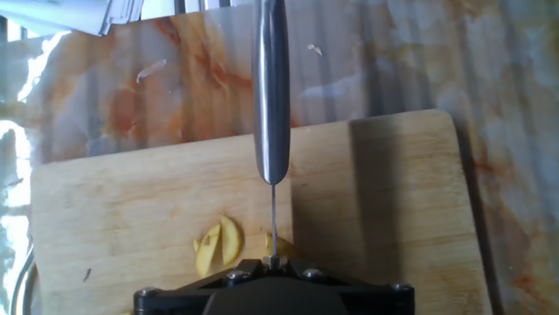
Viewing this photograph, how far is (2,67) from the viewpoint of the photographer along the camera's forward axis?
1.134 ft

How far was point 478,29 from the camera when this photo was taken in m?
0.337

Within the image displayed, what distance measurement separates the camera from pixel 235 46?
342 mm

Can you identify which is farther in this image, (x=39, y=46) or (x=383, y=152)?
(x=39, y=46)

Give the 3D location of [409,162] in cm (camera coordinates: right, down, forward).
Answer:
(9.8, 0.6, 30.4)

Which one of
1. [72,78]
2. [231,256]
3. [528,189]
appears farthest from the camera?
[72,78]

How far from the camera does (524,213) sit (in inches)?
12.29

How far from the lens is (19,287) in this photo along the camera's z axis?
1.033 ft

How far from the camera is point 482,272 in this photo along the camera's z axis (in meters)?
0.291

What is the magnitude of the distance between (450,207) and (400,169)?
46 millimetres

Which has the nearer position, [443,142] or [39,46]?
[443,142]

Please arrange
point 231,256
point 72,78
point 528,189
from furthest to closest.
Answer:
point 72,78 > point 528,189 > point 231,256

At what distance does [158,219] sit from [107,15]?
18.7 centimetres

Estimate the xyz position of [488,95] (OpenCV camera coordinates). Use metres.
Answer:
(0.171, -0.048, 0.328)

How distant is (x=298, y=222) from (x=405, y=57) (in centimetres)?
16.7

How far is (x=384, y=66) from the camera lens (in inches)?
13.20

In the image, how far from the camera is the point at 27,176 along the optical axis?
33.0 cm

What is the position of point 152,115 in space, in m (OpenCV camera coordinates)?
(-0.110, -0.033, 0.335)

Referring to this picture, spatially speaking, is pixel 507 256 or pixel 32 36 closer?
pixel 507 256

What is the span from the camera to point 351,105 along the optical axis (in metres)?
0.331

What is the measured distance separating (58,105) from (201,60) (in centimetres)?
12.8

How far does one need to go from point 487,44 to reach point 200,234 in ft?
0.930

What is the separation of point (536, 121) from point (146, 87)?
0.326 metres
